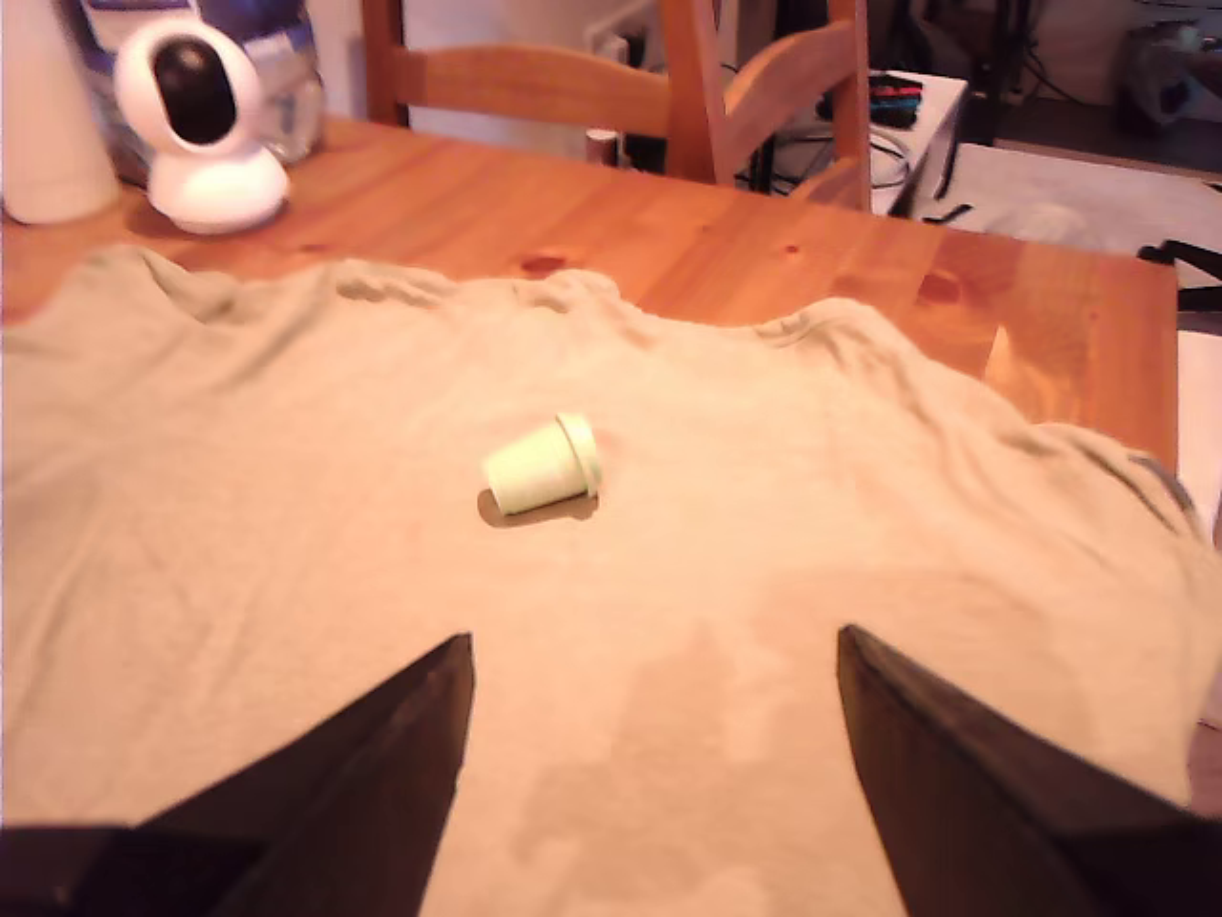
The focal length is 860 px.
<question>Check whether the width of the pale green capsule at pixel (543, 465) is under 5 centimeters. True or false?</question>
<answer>true</answer>
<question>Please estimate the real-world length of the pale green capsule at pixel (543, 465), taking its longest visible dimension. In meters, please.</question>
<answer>I'd say 0.043 meters.</answer>
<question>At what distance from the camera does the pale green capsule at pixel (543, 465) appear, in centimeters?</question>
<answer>Approximately 33.2 centimeters.</answer>
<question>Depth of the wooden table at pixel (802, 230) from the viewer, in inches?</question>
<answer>The depth is 21.4 inches.</answer>
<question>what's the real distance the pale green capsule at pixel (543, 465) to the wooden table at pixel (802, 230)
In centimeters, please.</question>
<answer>Looks like 29.6 centimeters.</answer>
